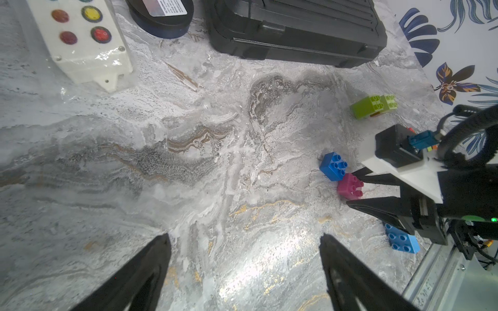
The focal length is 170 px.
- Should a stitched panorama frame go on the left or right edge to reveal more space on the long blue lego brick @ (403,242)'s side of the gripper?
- Right
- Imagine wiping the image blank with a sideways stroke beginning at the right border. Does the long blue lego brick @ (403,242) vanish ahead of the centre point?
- Yes
